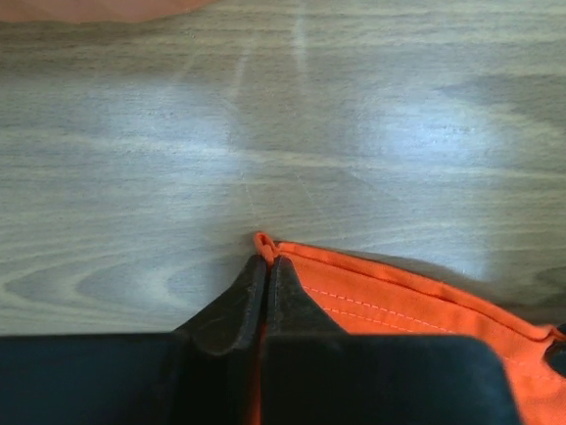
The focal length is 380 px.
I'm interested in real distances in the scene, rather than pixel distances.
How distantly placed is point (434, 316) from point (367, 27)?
11.2 cm

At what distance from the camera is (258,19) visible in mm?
133

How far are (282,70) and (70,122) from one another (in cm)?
7.8

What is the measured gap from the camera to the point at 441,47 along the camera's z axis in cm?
13.7

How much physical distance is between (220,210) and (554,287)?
0.142 m

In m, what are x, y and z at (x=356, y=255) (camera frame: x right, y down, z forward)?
(0.029, 0.017, 0.152)

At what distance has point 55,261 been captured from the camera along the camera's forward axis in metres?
0.148

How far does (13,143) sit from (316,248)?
0.117 metres

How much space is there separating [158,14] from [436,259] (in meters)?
0.137

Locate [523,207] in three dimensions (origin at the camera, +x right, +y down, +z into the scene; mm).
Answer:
(96, -2, 150)

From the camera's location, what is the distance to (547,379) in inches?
6.03

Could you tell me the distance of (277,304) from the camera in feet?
0.314

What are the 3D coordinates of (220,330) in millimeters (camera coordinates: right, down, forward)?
(-13, 25, 80)

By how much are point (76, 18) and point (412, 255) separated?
14.8cm

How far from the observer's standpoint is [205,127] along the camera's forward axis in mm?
140

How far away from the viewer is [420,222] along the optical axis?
150mm

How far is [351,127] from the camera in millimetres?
141

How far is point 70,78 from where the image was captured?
0.134m
